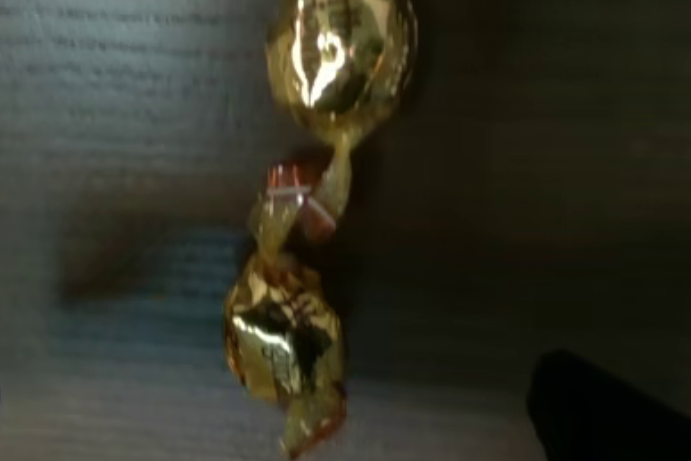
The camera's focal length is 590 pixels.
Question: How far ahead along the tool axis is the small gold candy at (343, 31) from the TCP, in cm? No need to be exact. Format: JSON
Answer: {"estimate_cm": 1}

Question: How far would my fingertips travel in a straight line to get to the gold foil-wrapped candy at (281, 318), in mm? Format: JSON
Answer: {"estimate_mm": 7}

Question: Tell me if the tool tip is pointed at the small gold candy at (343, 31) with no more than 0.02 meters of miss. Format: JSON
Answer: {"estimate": false}

